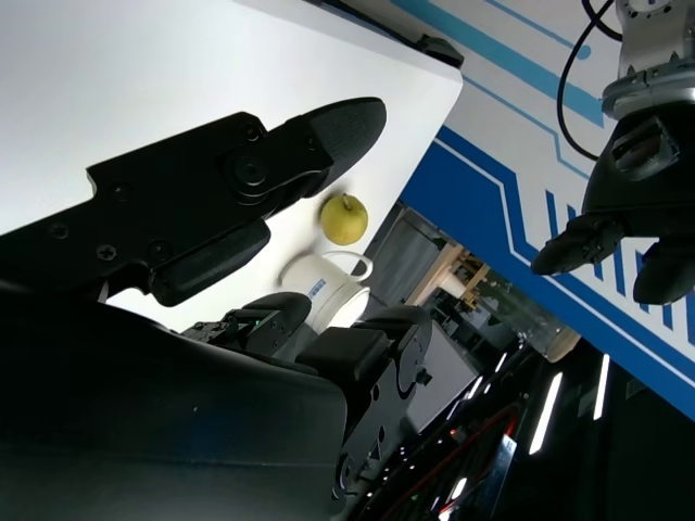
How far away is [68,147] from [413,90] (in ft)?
1.37

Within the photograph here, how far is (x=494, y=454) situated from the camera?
400.0cm

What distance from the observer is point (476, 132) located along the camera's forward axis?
1.07 m

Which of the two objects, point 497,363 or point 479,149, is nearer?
point 479,149

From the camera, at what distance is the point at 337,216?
0.55 metres

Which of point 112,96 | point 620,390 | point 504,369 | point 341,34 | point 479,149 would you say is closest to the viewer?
point 112,96

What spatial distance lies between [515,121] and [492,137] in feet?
0.23

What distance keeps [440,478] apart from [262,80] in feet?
16.14

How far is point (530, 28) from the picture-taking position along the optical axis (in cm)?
88.4

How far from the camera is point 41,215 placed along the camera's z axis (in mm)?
261

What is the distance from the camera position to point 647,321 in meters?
0.90

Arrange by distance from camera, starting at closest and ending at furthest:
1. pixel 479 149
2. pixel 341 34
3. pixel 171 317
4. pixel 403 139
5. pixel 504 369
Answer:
pixel 341 34
pixel 171 317
pixel 403 139
pixel 479 149
pixel 504 369

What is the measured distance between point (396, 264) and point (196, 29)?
3.32 metres

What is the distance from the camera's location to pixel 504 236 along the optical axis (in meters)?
1.14

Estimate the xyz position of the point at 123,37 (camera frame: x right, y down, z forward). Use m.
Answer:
(-0.120, -0.119, 0.223)

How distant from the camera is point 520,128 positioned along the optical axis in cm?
98.1

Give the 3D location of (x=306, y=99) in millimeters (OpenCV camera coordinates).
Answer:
(-40, -149, 386)

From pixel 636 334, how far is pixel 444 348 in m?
0.82

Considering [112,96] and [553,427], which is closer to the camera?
[112,96]

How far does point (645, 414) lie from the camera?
2.88m

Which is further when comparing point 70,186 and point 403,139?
point 403,139

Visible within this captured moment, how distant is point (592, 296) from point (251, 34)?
962 millimetres

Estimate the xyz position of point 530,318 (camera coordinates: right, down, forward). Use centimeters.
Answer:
(69.7, 21.3, 165.4)
